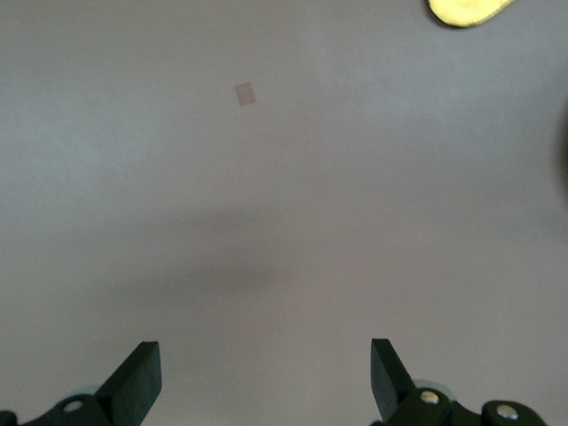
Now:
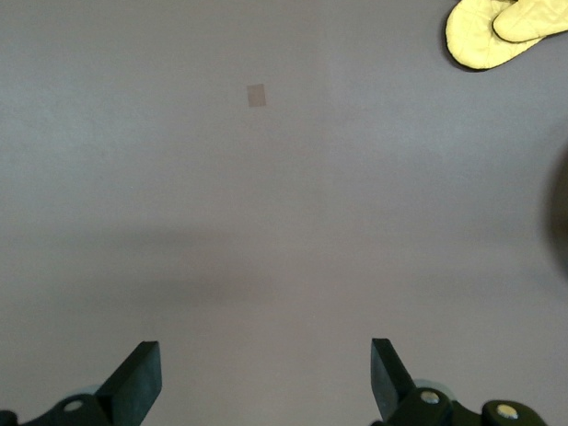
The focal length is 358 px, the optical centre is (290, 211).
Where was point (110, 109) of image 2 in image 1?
[111, 130]
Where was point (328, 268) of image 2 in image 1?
[340, 250]
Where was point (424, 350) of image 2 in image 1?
[449, 318]
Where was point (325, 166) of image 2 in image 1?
[322, 151]
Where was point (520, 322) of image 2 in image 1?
[546, 280]
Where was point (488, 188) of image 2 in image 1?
[494, 148]
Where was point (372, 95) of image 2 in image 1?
[359, 72]
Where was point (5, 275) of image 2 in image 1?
[51, 295]
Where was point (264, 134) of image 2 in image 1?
[258, 130]
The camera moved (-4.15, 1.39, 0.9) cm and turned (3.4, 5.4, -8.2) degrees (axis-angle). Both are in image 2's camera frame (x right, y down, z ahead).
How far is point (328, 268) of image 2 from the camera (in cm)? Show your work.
In image 1: (340, 250)
Lens distortion: small
Without the rotation = (340, 250) rotated by (-3.4, -5.4, 8.2) degrees = (299, 276)
Parallax in x = 299 − 328 = -29 px
Pixels from centre = 299 − 290 = 9 px
Depth = (focal length × move right − pixels from centre × move ahead) / parallax = (358 × (-4.15) − 9 × 0.9) / (-29) = (-1485.7 − 8.1) / (-29) = -1493.8 / (-29) = 51.5 cm
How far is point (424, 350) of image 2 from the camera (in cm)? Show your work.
In image 1: (449, 318)
Lens distortion: small
Without the rotation = (449, 318) rotated by (-3.4, -5.4, 8.2) degrees = (395, 356)
Parallax in x = 395 − 424 = -29 px
Pixels from centre = 395 − 290 = 105 px
Depth = (focal length × move right − pixels from centre × move ahead) / parallax = (358 × (-4.15) − 105 × 0.9) / (-29) = (-1485.7 − 94.5) / (-29) = -1580.2 / (-29) = 54.5 cm
